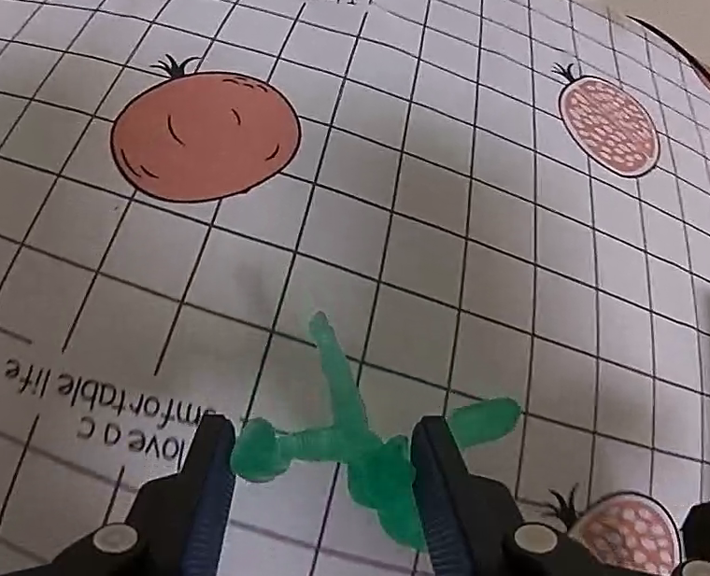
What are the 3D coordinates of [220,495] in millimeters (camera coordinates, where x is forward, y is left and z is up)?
(101, 25, -39)

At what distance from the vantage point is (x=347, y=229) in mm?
197

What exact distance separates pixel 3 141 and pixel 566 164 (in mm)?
233

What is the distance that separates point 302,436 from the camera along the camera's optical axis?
4.88 inches

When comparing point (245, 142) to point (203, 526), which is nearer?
point (203, 526)

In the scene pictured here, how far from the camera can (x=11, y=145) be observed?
179mm

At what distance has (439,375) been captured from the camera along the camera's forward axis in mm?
182

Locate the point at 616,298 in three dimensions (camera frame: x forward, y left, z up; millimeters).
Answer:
(215, -106, -4)

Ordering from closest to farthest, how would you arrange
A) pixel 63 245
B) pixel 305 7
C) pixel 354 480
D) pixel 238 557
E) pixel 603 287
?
pixel 354 480 < pixel 238 557 < pixel 63 245 < pixel 603 287 < pixel 305 7

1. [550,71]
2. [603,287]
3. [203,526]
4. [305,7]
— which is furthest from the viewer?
[550,71]

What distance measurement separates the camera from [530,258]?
0.21 meters

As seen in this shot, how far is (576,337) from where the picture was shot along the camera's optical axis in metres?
0.20

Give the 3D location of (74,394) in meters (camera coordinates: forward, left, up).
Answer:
(0.150, 0.081, -0.031)

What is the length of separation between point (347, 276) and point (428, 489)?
0.313 feet

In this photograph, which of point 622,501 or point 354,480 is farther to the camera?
point 622,501

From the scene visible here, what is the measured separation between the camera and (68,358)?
0.15m

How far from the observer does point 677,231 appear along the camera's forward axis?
244mm

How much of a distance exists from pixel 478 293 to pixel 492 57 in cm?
13.5

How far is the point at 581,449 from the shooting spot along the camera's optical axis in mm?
183

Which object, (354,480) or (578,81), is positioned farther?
(578,81)

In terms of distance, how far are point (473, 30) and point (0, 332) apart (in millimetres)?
254

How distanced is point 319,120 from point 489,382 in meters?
0.12

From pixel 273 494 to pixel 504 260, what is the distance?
117mm
